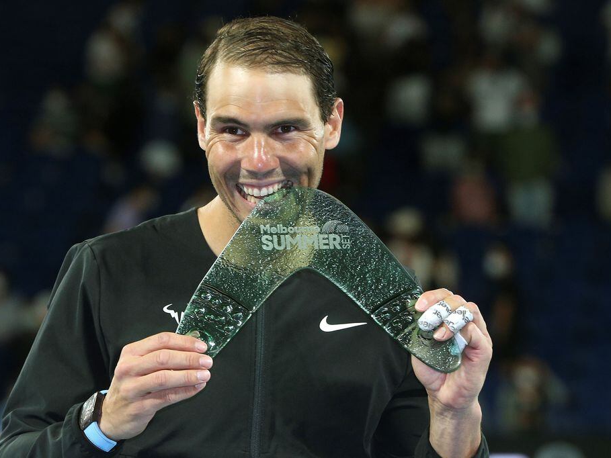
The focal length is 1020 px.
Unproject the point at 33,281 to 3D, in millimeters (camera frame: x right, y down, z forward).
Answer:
(-2674, 518, 9977)

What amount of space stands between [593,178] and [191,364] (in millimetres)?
10099

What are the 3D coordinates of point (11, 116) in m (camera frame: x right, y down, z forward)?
(-3.37, -1.29, 11.67)

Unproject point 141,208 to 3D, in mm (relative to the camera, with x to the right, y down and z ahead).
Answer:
(-1538, -192, 9534)

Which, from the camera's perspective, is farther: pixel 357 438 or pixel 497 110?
pixel 497 110

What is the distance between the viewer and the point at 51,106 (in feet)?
35.4

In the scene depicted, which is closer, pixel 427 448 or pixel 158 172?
pixel 427 448

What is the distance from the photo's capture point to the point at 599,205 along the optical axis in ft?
34.4

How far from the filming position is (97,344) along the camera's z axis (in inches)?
93.2

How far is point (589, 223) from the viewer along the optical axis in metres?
10.3

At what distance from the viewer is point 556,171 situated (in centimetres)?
1120

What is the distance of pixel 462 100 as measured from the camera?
34.7 ft

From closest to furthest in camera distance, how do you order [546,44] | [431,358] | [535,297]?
[431,358] → [535,297] → [546,44]

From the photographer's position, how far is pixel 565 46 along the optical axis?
42.5 feet

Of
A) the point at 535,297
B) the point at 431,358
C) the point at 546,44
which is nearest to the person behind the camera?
the point at 431,358

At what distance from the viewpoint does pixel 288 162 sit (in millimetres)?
2326

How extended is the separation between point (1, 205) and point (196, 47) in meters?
2.65

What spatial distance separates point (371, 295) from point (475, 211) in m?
7.71

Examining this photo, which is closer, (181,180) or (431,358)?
(431,358)

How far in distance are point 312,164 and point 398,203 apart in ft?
28.2

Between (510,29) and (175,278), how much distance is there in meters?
9.18

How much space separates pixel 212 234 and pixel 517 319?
645 centimetres

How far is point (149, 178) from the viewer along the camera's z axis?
10.3 metres
